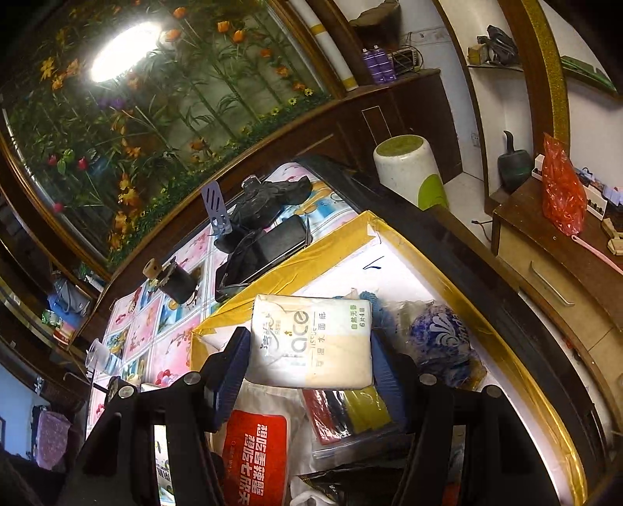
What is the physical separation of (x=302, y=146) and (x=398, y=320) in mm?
1200

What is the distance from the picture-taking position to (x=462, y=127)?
102.7cm

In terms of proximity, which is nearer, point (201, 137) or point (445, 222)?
point (445, 222)

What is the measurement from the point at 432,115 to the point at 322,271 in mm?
1357

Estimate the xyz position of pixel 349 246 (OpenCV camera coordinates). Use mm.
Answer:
(41, -22, 235)

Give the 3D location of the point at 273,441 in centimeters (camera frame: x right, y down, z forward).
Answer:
(-2.3, 11.6, 12.9)

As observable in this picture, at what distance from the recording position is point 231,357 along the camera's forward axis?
0.087 meters

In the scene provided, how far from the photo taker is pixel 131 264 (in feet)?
3.901

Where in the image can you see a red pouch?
(255, 452)

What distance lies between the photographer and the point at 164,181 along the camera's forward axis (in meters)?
1.099

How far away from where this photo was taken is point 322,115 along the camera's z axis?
105.4cm

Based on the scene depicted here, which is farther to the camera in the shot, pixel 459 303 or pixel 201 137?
pixel 201 137

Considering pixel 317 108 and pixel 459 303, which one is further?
pixel 317 108

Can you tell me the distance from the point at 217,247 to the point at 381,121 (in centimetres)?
113.5

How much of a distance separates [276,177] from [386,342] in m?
0.483

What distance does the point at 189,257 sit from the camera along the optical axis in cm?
51.3

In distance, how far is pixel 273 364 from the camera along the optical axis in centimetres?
10.9

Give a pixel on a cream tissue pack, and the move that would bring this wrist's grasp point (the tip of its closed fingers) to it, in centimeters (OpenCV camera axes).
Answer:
(312,343), offset (0.1, -0.1, -1.7)

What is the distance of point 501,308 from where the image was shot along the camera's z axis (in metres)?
0.141
